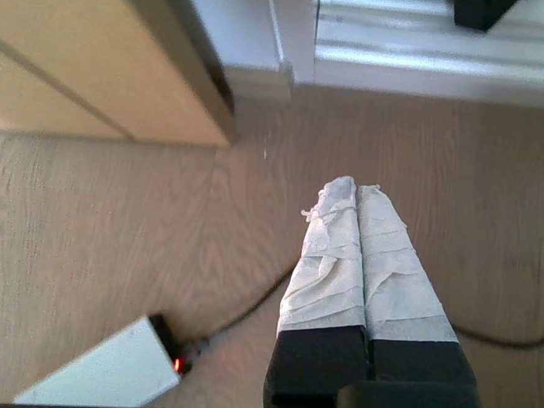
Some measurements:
viewer distance to the point at (x=30, y=195) ... 0.702 m
3D distance between the beige wooden panel @ (x=40, y=63) and the floor track @ (x=511, y=75) ... 0.616 m
sensor-to-red light @ (x=177, y=365) distance ... 0.587 m
closest to lens, the beige wooden panel @ (x=40, y=63) or the point at (x=163, y=18) ... the point at (x=163, y=18)
lens-to-floor track @ (x=511, y=75) distance ... 0.575 m
range the red light @ (x=177, y=365) to the point at (x=414, y=200) ... 0.435 m
the point at (x=351, y=48) observed depth ... 0.606 m
